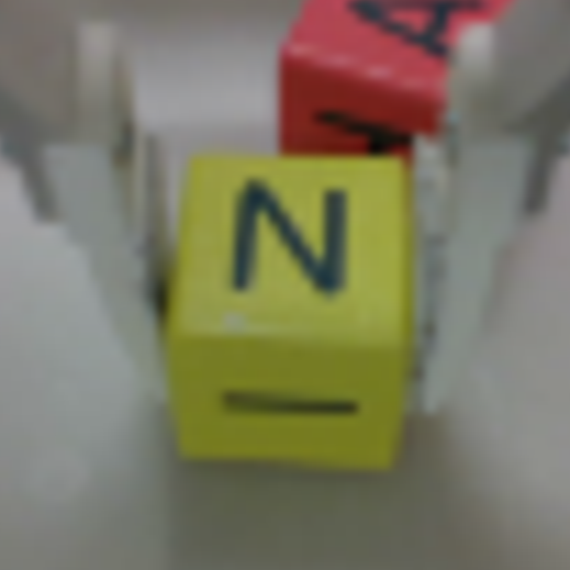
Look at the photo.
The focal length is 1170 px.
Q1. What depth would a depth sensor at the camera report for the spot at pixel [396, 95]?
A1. 18.0 cm.

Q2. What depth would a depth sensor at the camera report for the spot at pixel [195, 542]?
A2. 17.4 cm.

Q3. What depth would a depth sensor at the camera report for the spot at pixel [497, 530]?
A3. 17.4 cm.

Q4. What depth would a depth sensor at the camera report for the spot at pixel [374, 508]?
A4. 17.7 cm.

